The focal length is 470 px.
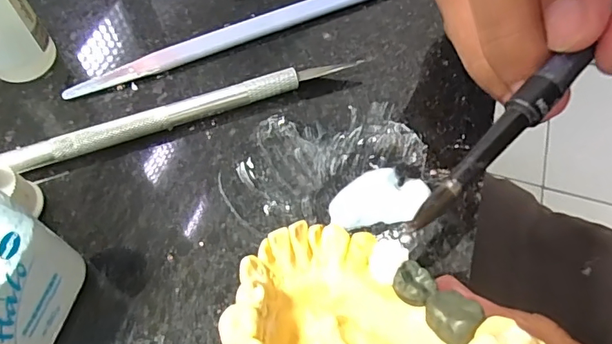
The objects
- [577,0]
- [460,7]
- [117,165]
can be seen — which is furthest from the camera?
[117,165]

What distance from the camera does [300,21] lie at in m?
0.192

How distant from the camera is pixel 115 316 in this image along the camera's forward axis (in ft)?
0.445

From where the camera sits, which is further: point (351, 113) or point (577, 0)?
point (351, 113)

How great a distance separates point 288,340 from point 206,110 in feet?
0.290

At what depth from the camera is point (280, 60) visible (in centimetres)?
18.3

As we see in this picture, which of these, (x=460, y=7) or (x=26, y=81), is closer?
(x=460, y=7)

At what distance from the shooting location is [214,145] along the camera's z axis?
0.164 metres

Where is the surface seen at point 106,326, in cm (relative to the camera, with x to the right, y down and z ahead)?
(-5.7, 4.5, 13.4)

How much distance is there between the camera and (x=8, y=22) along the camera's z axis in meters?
0.160

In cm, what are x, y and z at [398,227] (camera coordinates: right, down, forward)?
(2.9, 1.7, 14.8)

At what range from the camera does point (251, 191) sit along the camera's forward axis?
155mm

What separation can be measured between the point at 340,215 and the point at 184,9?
0.378 feet

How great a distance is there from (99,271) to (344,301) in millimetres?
77

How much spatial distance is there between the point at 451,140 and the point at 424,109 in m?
0.015

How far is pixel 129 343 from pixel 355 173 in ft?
0.282

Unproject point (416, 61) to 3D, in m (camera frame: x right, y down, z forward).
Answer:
(0.043, -0.043, 0.183)

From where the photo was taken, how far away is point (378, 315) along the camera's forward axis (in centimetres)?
11.4

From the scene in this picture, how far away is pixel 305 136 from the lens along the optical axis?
16.6cm

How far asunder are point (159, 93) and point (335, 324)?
111 millimetres

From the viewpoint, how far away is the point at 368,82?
0.584ft

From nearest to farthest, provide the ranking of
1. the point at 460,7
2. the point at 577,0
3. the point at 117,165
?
the point at 577,0 < the point at 460,7 < the point at 117,165
